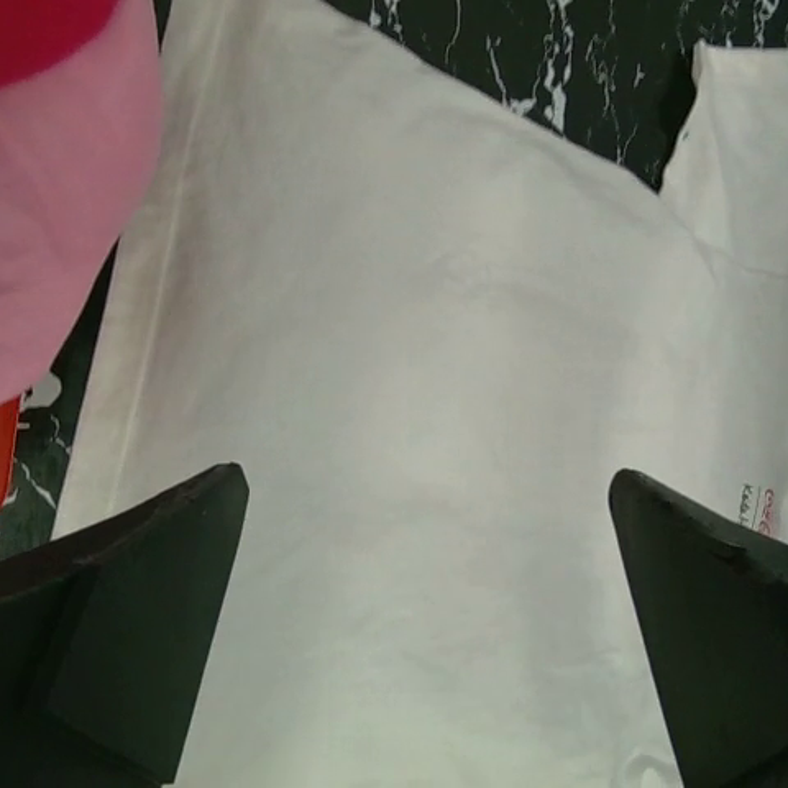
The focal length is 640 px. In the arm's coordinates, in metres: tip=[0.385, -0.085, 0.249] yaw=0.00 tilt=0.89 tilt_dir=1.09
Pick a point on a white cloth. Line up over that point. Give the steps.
White cloth: at (394, 302)
Going straight down, the gripper lands at: (221, 392)
Offset right in the picture ≈ 0.106 m
Offset up in the picture ≈ 0.053 m
Picture right, in the arm's axes = (cos(yaw), sin(yaw)) = (cos(0.00), sin(0.00)) = (1.000, 0.000)
Picture up, in the arm's axes = (-sin(yaw), cos(yaw)) = (0.000, 1.000)
Move = offset right × picture right + offset up × picture up = 0.106 × (1.000, 0.000) + 0.053 × (0.000, 1.000) = (0.106, 0.053) m
Target = tip + move = (0.385, -0.085) + (0.106, 0.053) = (0.491, -0.032) m
Distance to move = √(0.106² + 0.053²) = 0.119 m
Lined up before moving (within 0.02 m)? 0.119 ≥ 0.02, so no
